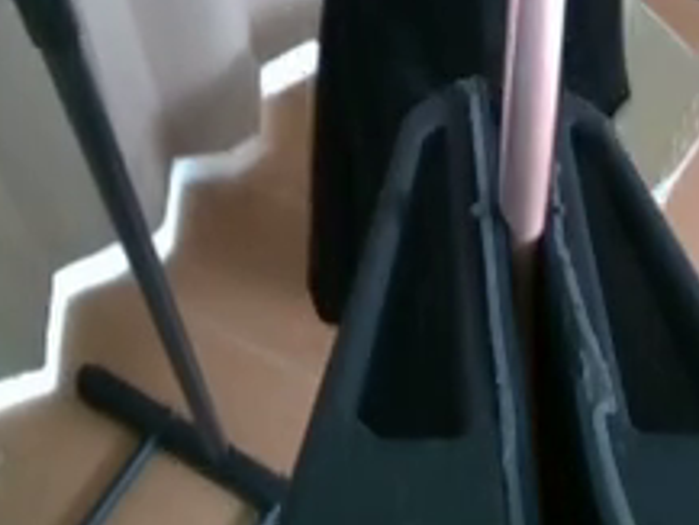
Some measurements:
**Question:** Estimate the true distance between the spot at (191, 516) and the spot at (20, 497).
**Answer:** about 20 cm

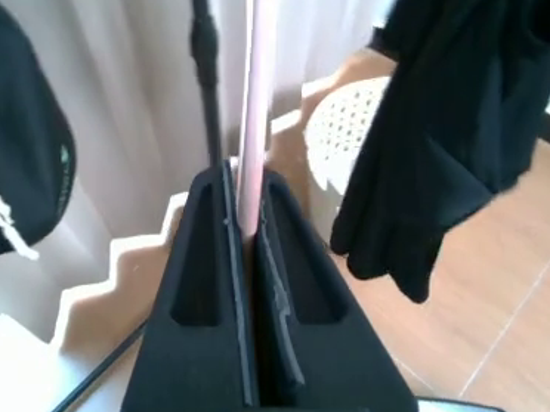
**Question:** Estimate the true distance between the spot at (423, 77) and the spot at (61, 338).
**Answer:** about 109 cm

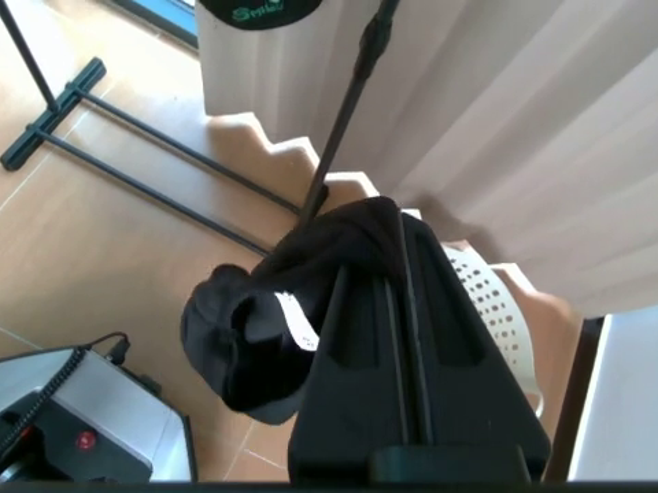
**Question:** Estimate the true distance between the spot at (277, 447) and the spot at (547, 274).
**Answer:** about 94 cm

